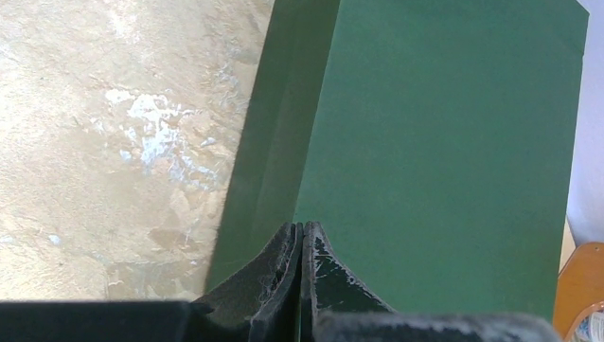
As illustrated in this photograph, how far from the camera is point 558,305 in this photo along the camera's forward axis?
44.6cm

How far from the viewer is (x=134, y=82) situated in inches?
8.85

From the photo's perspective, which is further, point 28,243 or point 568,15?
point 568,15

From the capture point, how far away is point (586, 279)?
0.456 metres

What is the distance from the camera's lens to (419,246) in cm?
22.4

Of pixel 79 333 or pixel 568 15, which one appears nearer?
pixel 79 333

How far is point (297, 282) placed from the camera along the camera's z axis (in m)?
0.095

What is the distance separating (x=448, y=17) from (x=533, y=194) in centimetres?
14.0

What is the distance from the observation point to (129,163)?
0.226 m

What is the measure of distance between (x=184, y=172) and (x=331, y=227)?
98mm

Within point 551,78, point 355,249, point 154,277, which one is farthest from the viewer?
point 551,78

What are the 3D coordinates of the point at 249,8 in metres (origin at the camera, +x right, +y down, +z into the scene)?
(-0.033, -0.103, 0.256)

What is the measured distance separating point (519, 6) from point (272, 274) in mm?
270

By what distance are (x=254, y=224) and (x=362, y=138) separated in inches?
2.81

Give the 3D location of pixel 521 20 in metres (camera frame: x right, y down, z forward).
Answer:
(0.151, -0.103, 0.268)

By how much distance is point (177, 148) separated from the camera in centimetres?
23.8

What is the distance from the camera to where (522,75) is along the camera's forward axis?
0.888 feet

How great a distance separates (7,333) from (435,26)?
23.9 centimetres

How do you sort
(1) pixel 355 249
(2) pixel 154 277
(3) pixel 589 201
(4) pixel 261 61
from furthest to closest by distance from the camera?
(3) pixel 589 201, (4) pixel 261 61, (2) pixel 154 277, (1) pixel 355 249

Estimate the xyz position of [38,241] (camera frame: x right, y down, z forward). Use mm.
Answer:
(-129, 34, 206)

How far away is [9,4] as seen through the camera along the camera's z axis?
0.195 metres

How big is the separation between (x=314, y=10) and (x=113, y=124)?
0.402 ft
